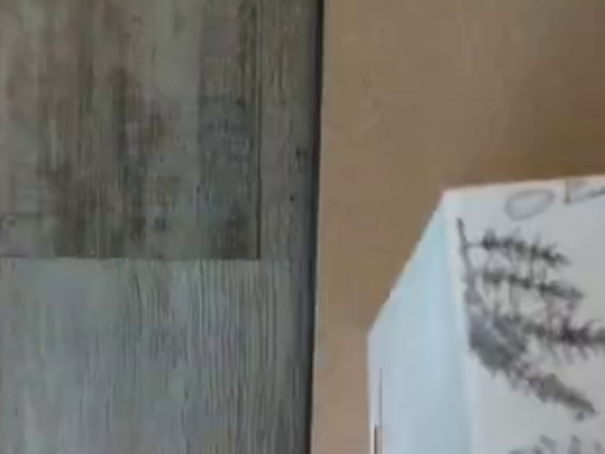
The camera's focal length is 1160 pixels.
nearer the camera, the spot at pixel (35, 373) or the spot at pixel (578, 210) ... spot at pixel (578, 210)
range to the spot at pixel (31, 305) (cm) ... 37.8
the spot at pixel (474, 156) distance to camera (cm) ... 31.3
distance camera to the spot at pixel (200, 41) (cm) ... 39.5
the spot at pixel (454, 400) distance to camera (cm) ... 13.0
